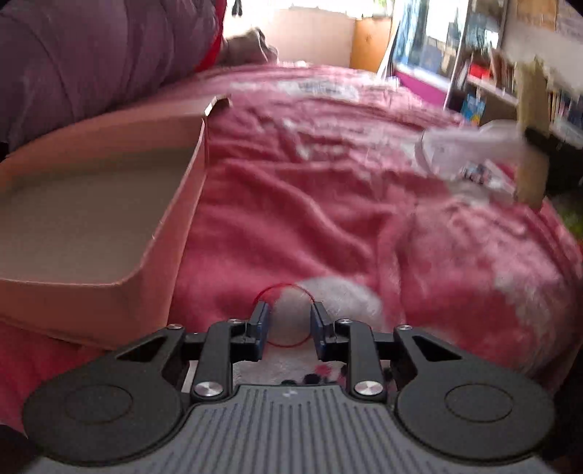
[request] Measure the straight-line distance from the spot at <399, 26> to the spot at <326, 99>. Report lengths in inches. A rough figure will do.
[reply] 82 inches
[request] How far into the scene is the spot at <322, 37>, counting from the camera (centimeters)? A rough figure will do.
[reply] 272 centimeters
